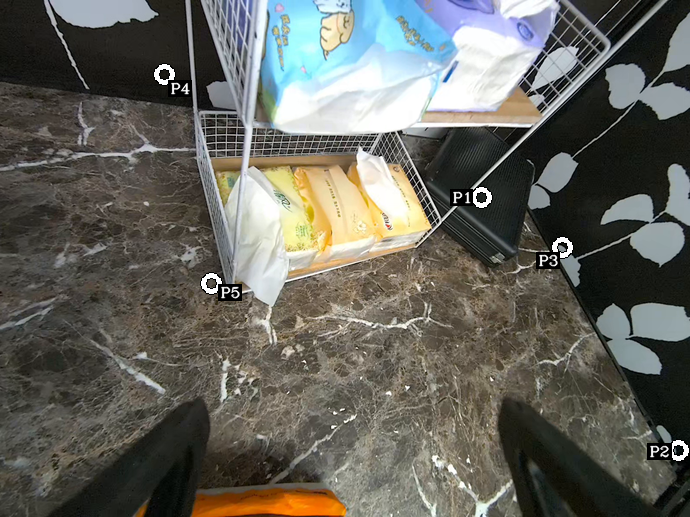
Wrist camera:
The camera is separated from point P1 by 52cm.
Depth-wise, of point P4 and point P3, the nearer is point P4.
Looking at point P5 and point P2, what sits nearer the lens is point P5.
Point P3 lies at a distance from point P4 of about 88cm.
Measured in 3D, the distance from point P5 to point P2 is 88cm.
